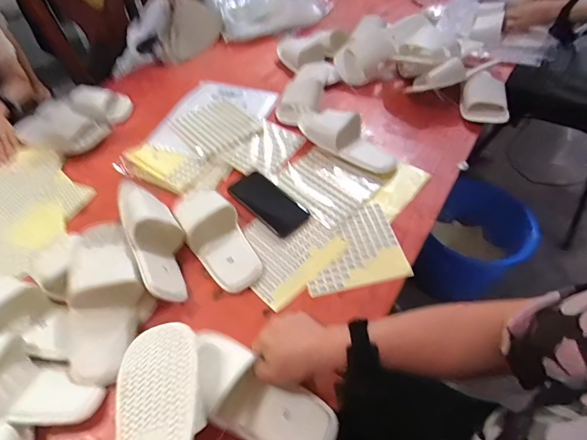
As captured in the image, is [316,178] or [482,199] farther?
[482,199]

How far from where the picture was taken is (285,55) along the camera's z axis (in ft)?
3.31

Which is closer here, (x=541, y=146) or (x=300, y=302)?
(x=300, y=302)

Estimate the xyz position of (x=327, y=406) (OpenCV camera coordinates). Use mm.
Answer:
(42, 232, 459)

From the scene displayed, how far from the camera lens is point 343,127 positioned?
72.8 cm

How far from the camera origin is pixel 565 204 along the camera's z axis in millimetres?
1443

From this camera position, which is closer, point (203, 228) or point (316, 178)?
point (203, 228)

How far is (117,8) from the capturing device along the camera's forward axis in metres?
1.24

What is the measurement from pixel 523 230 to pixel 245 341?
34.21 inches

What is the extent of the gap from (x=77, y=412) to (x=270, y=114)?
2.147 ft

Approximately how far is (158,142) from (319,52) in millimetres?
503

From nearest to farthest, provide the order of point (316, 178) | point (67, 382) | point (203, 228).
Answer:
point (67, 382)
point (203, 228)
point (316, 178)

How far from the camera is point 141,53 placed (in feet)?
3.39

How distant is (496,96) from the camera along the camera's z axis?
0.79 meters

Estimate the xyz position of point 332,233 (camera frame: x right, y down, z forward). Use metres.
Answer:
(0.068, 0.024, 0.642)

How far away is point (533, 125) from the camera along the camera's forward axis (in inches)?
42.41

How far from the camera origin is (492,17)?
1079 mm

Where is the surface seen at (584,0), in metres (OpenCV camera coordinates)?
(0.677, -0.511, 0.857)

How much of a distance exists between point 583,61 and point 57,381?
1256mm

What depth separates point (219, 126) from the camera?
2.688 ft

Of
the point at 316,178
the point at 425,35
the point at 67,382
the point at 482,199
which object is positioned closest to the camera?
the point at 67,382

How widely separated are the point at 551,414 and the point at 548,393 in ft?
0.05

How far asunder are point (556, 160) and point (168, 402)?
1419 mm
